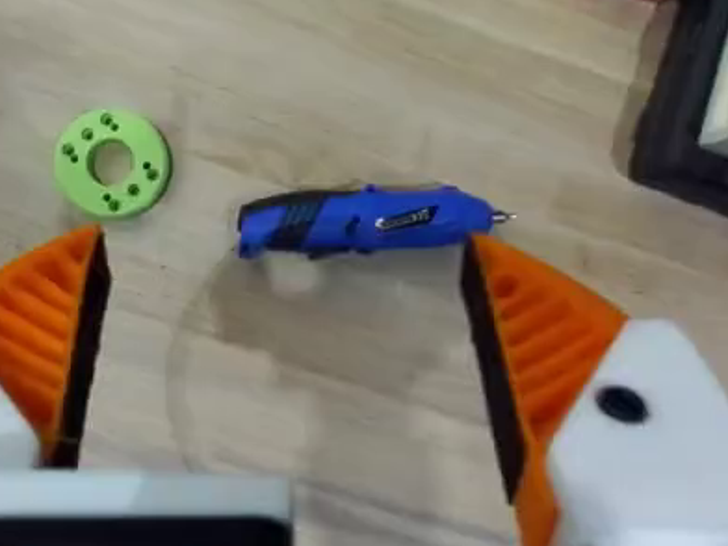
* **the green disc at 125,199 width, estimated (inches):** 3.5
* **true distance the green disc at 125,199 to the blue screwdriver at 318,221 (inches):** 6.0
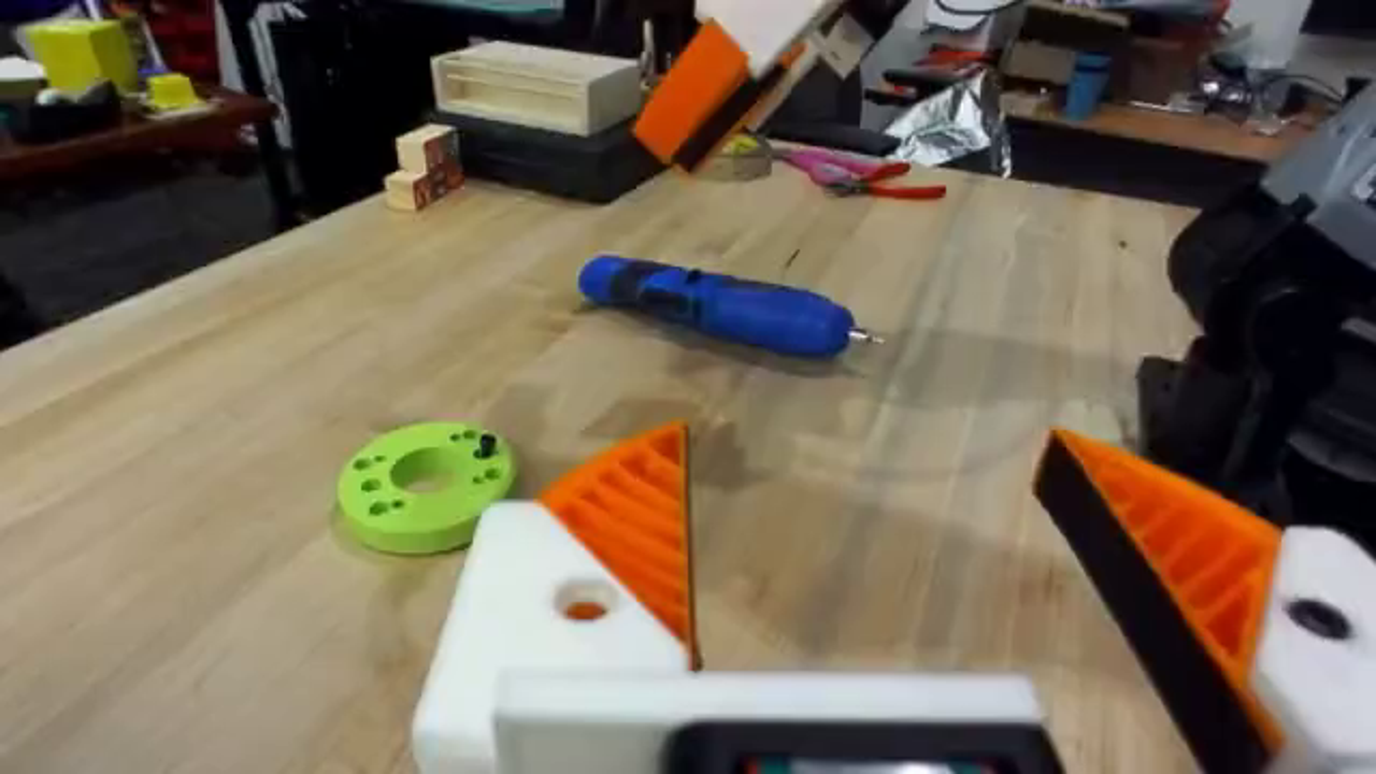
* **the screwdriver at 790,321 width, estimated (inches):** 1.6
* **true distance the green disc at 422,480 to the screwdriver at 790,321 (inches):** 10.0
